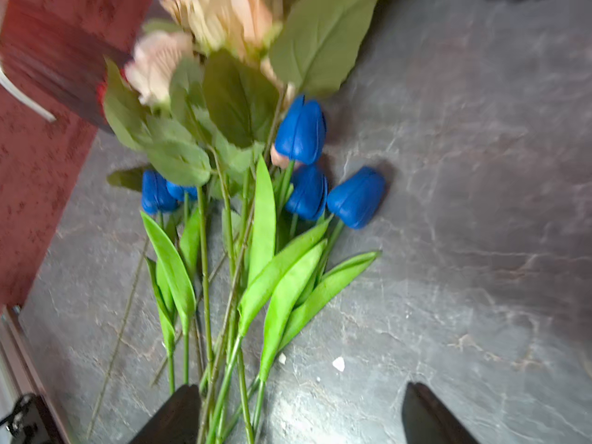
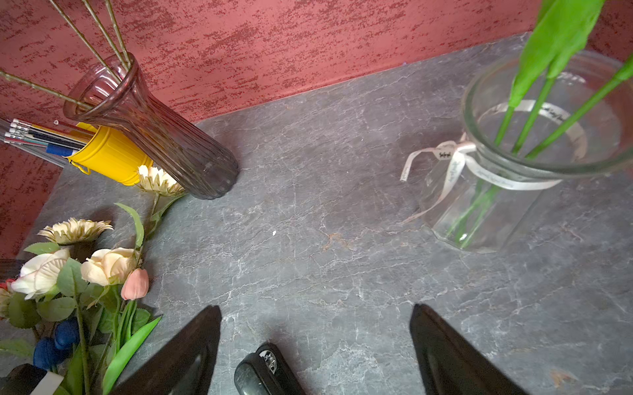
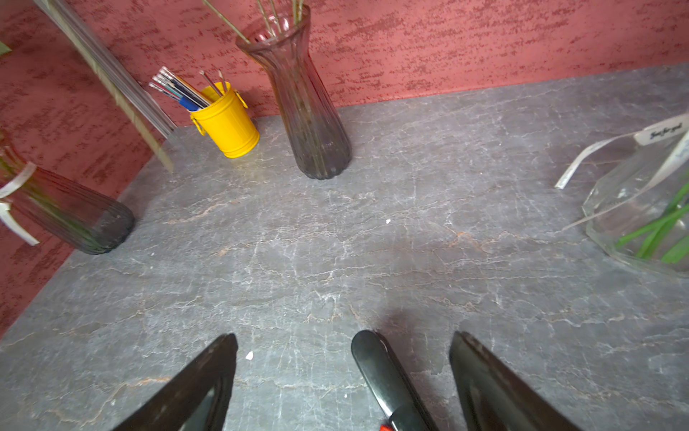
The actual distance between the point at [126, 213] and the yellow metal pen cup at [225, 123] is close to 26.9 cm.
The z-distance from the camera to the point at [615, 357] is 21.3 cm.
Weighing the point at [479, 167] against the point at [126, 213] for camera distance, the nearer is the point at [479, 167].
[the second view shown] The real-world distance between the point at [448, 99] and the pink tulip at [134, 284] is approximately 57.7 cm.
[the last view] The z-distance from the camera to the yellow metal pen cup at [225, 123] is 48.6 cm.
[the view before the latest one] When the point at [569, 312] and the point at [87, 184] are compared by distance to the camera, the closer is the point at [569, 312].
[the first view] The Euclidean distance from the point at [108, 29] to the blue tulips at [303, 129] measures 53.0 cm.
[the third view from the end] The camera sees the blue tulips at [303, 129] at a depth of 20.9 cm.
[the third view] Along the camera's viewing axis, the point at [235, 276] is 36.6 cm out.
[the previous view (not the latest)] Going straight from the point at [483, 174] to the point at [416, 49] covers 36.3 cm.
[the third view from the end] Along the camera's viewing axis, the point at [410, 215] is 22.2 cm out.
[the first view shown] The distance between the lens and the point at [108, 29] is 54.1 cm.
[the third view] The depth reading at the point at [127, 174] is 66.0 cm.
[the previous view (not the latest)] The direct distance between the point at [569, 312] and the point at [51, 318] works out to 70.3 cm.
